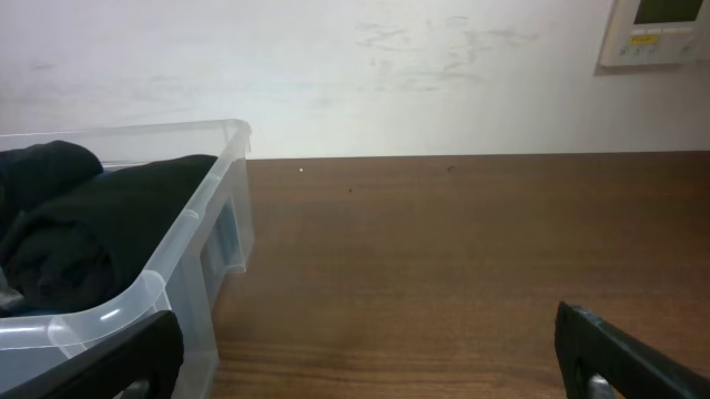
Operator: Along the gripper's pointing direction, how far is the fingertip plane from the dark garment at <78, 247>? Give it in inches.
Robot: Around 3.6 inches
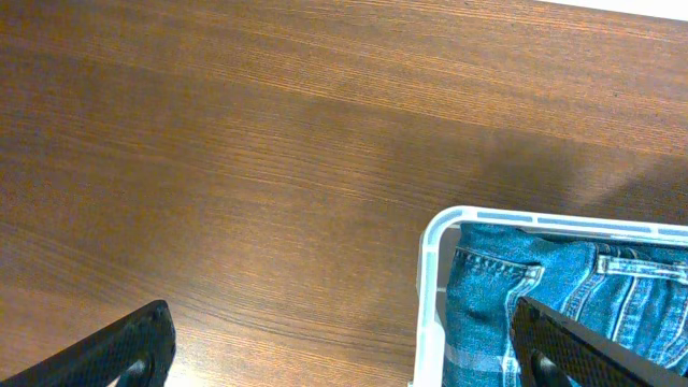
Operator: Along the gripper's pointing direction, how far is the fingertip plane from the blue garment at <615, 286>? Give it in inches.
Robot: Around 5.3 inches
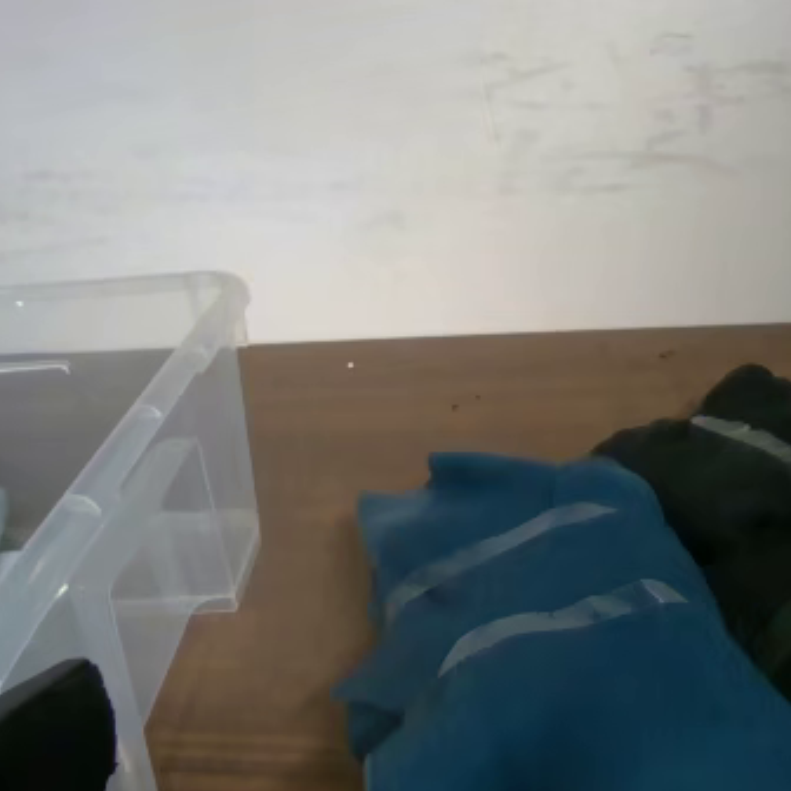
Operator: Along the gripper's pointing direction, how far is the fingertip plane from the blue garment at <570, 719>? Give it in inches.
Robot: Around 3.1 inches
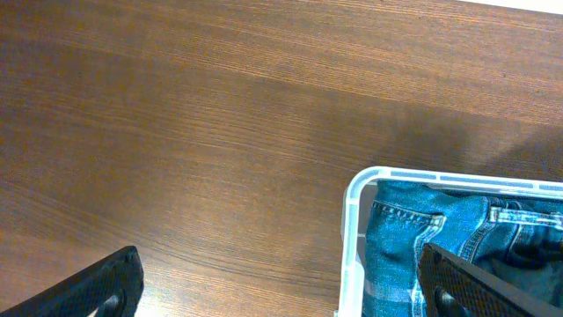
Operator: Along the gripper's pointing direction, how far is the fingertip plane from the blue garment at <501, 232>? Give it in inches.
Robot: Around 5.3 inches
